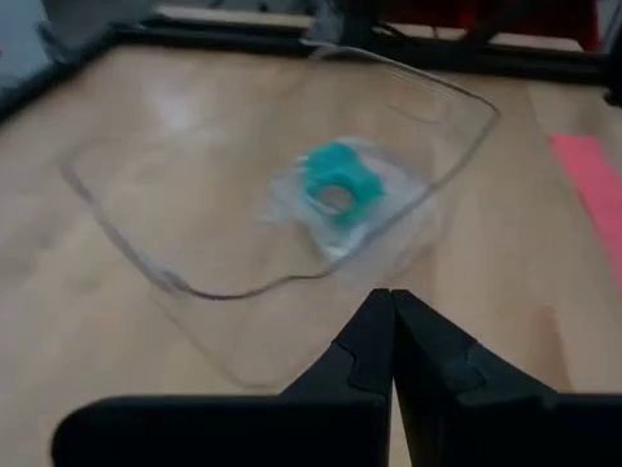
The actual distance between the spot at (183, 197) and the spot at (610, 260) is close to 15 in.
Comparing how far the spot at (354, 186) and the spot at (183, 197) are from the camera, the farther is the spot at (183, 197).
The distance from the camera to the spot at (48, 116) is 20 in.
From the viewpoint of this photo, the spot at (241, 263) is 13 in away.
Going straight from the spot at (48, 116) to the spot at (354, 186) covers 16 in.
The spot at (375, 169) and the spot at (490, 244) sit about 5 in from each other.
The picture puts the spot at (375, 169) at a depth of 14 in.
